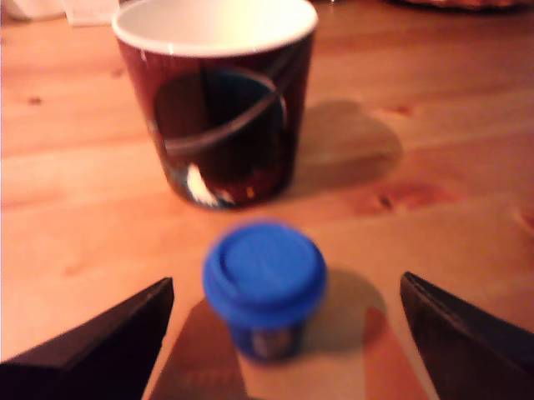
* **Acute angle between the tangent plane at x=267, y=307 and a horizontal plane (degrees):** 74
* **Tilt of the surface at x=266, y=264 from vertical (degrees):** 89
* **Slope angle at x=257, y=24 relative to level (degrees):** 83
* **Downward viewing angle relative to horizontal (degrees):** 42
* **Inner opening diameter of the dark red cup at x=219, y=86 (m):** 0.076
